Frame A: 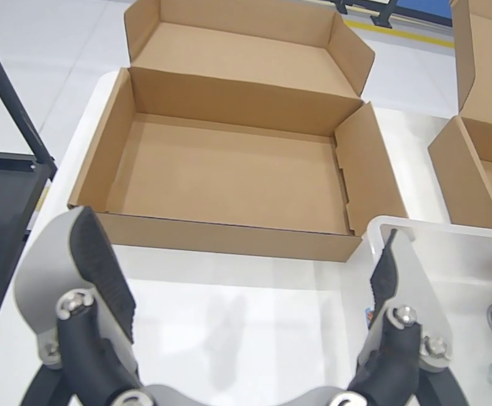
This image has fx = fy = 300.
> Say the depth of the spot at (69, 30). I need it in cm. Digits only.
137.0
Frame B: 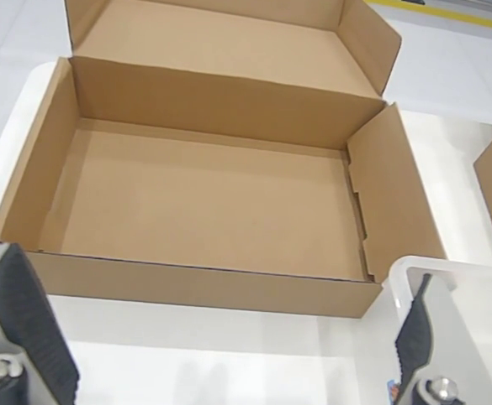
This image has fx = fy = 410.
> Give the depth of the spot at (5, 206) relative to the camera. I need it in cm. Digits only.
25.3
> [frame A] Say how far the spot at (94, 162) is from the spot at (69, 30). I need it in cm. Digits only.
150.5
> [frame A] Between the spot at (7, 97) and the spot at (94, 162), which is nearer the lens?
spot at (94, 162)
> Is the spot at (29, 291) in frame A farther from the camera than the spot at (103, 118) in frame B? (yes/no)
no
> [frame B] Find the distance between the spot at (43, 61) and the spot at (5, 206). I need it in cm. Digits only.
122.3
